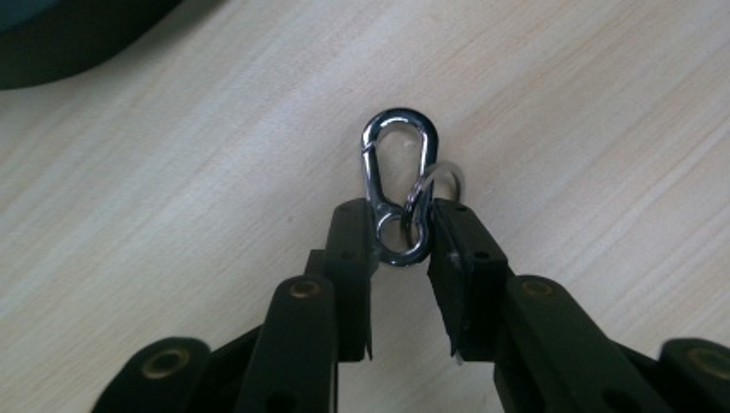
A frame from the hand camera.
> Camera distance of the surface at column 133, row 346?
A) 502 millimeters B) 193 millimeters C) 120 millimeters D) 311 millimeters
C
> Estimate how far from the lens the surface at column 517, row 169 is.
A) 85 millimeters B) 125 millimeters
B
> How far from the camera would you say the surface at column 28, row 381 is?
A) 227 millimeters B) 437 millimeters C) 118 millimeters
C
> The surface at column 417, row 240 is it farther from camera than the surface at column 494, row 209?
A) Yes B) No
B
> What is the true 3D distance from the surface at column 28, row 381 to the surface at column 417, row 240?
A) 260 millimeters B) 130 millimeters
B
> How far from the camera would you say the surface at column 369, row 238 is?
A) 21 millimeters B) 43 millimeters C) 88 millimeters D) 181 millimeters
C
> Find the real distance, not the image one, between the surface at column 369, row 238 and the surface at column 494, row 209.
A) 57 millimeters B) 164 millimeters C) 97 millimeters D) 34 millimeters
A
